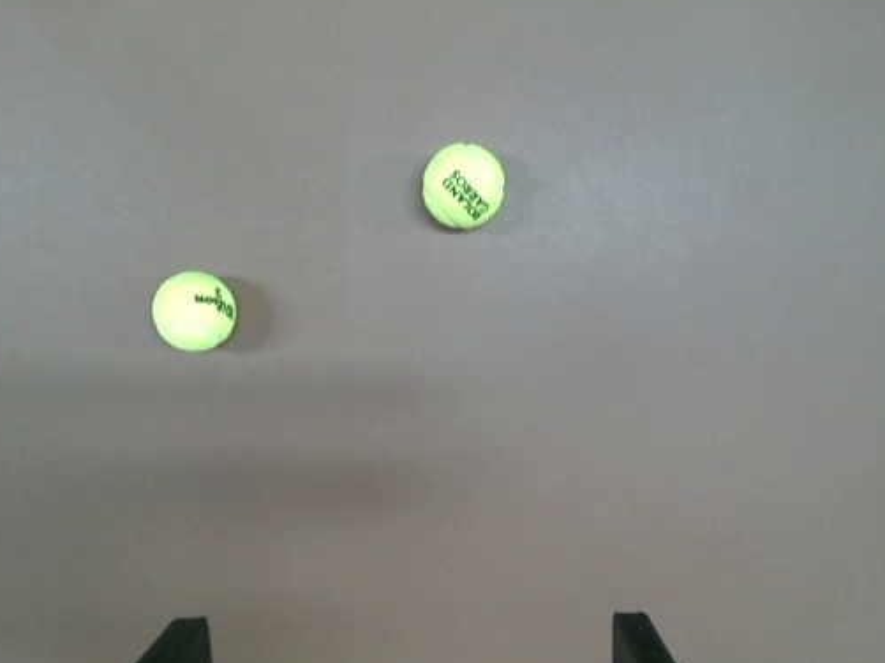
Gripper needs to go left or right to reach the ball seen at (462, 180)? right
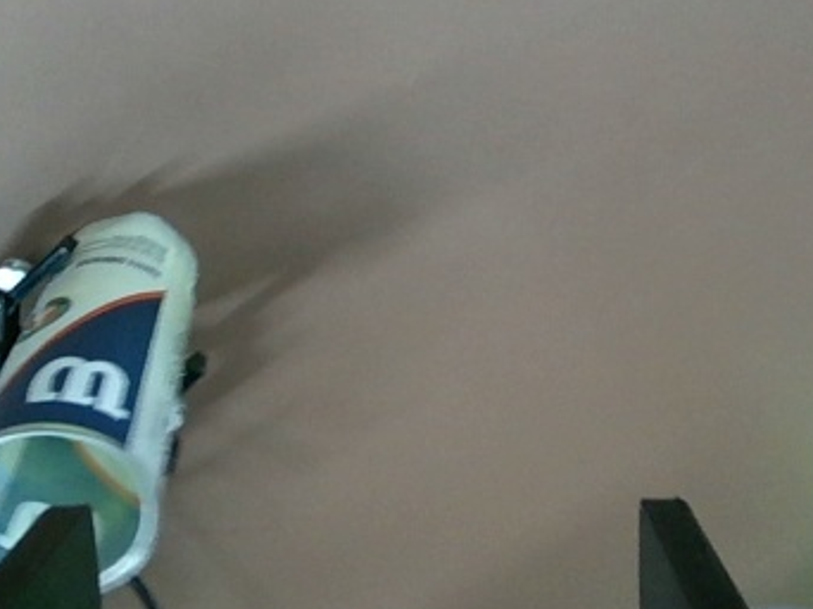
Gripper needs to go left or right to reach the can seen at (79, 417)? left
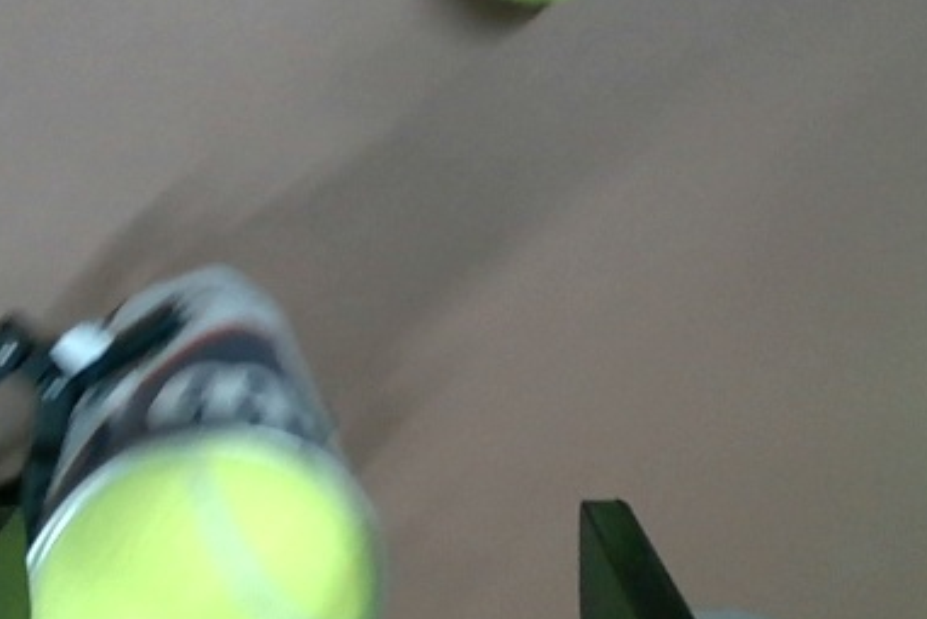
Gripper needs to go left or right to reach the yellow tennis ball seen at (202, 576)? left
